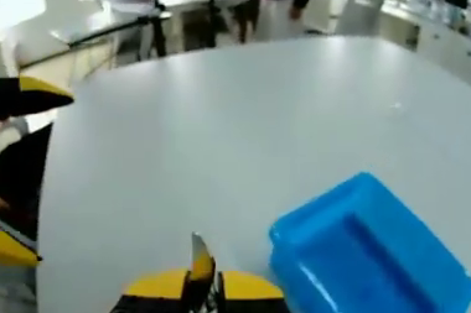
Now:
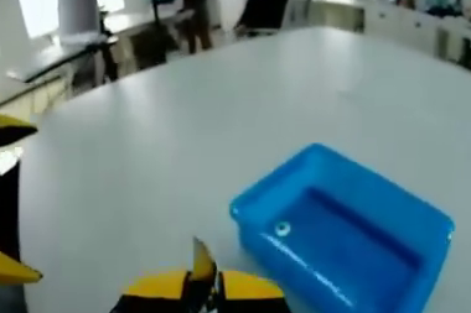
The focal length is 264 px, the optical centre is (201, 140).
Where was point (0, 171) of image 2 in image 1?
[31, 128]
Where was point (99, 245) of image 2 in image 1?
[122, 236]
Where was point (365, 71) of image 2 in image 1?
[417, 95]
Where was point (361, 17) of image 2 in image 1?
[415, 34]
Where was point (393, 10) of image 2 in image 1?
[447, 33]
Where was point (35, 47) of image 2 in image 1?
[84, 10]
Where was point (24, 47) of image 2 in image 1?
[72, 9]
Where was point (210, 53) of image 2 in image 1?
[261, 46]
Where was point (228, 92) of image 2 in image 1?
[279, 91]
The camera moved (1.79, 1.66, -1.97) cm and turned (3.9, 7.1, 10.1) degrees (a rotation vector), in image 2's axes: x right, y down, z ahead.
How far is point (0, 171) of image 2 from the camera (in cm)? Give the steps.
Match in image 1: (31, 128)
Lens distortion: too large to triangulate
Estimated depth ≈ 68.0 cm
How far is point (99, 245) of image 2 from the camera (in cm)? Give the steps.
Match in image 1: (122, 236)
Lens distortion: too large to triangulate
Estimated depth ≈ 24.5 cm
